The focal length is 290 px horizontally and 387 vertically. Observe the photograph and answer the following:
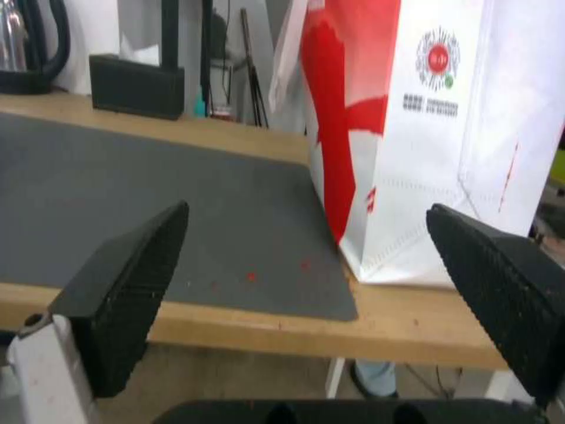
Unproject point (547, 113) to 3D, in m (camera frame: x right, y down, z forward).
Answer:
(0.268, -0.075, 0.290)

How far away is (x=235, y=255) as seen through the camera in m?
0.328

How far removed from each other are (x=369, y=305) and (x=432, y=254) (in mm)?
87

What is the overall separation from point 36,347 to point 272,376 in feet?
4.289

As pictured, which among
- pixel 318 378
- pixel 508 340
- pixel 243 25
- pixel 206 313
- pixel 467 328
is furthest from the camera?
pixel 243 25

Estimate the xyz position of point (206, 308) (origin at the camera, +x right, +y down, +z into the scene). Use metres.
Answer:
(-0.070, 0.065, 0.258)

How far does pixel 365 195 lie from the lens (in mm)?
313

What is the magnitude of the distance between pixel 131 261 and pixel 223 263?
0.776ft

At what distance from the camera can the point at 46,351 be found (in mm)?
57

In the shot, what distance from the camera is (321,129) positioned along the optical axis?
353mm

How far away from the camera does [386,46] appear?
0.925 ft

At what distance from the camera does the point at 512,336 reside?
0.079 metres

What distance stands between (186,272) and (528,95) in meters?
0.369

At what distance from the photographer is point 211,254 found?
322mm

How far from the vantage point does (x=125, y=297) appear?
0.241ft

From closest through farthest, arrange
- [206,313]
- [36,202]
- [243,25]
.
[206,313] < [36,202] < [243,25]

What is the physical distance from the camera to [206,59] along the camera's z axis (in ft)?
4.732

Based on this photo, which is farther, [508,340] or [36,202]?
[36,202]

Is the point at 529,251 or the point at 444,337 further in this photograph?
the point at 444,337

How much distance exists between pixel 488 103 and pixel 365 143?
123 millimetres

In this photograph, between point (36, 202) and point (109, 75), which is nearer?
point (36, 202)

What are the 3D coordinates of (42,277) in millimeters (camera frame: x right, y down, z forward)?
(-214, 43, 251)

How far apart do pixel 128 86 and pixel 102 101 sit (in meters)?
0.071
